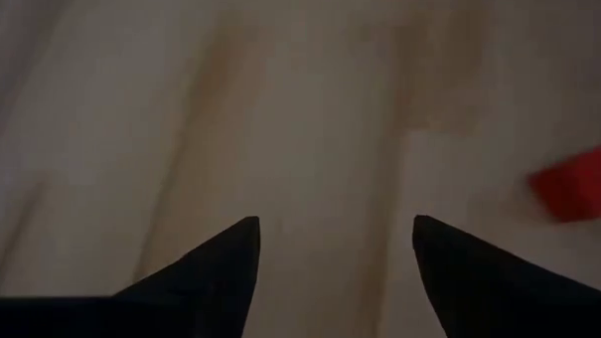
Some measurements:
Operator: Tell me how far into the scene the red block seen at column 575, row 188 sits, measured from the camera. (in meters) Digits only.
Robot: 0.158
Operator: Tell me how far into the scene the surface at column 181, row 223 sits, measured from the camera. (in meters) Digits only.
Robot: 0.188
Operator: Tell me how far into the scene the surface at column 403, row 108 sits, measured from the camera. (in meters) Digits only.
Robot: 0.203
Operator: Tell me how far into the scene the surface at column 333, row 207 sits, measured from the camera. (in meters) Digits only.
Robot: 0.187
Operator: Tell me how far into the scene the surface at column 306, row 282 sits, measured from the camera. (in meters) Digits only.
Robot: 0.176
